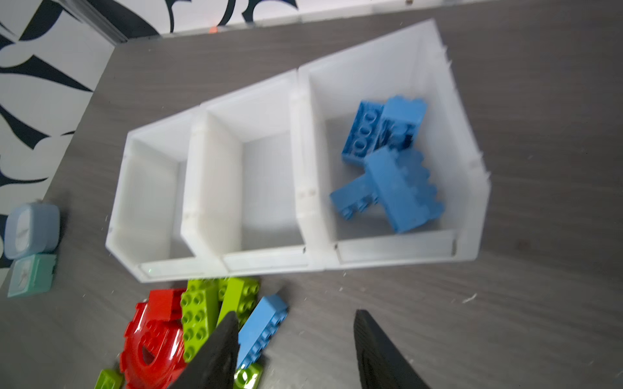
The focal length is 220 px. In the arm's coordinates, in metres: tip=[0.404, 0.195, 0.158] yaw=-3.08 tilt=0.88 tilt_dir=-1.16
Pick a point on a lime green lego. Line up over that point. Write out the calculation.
Lime green lego: at (200, 297)
Going straight down, the gripper lands at: (350, 296)
Gap right in the image ≈ -0.146 m
Gap up in the image ≈ -0.001 m
Image right, in the arm's axes = (cos(yaw), sin(yaw)) = (cos(-3.08), sin(-3.08)) = (-0.998, -0.062)
Image up, in the arm's axes = (-sin(yaw), cos(yaw)) = (0.062, -0.998)
Move = gap right * image right + gap up * image up = -0.146 * (-0.998, -0.062) + (-0.001) * (0.062, -0.998) = (0.146, 0.010) m
New position = tip + move = (0.404, 0.195) + (0.146, 0.010) = (0.550, 0.205) m
Distance to move = sqrt(0.146^2 + 0.010^2) = 0.146 m
Lined up before the move (within 0.02 m)? 0.146 >= 0.02, so no
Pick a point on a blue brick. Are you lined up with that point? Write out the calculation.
Blue brick: at (269, 313)
Going straight down, the gripper lands at: (350, 296)
Gap right in the image ≈ -0.073 m
Gap up in the image ≈ -0.015 m
Image right, in the arm's axes = (cos(yaw), sin(yaw)) = (cos(-3.08), sin(-3.08)) = (-0.998, -0.062)
Image up, in the arm's axes = (-sin(yaw), cos(yaw)) = (0.062, -0.998)
Move = gap right * image right + gap up * image up = -0.073 * (-0.998, -0.062) + (-0.015) * (0.062, -0.998) = (0.072, 0.019) m
New position = tip + move = (0.404, 0.195) + (0.072, 0.019) = (0.476, 0.214) m
Distance to move = sqrt(0.072^2 + 0.019^2) = 0.074 m
Lined up (within 0.02 m)? 0.074 >= 0.02, so no
